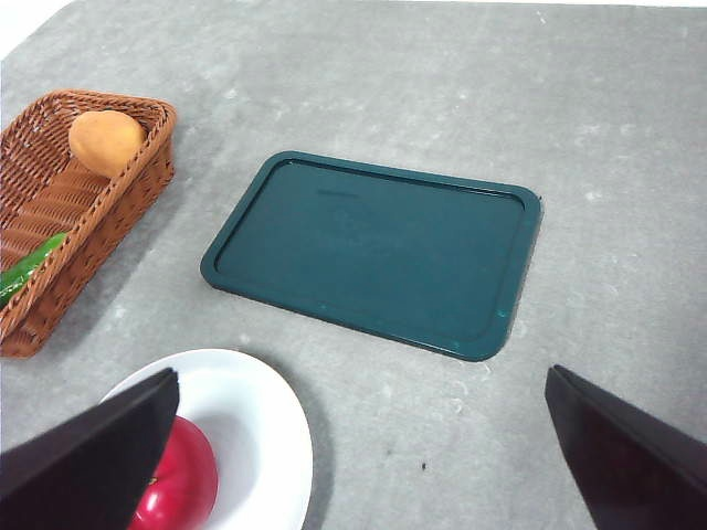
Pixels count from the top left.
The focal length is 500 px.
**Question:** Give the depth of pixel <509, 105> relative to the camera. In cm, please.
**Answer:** 49.8 cm

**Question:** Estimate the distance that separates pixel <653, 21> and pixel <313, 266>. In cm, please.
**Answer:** 45.0 cm

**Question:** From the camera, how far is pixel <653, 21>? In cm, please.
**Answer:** 53.0 cm

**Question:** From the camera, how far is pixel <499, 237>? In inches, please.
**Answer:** 16.0 in

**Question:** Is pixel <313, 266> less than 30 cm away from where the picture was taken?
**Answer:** No

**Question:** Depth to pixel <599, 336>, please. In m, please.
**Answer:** 0.350 m

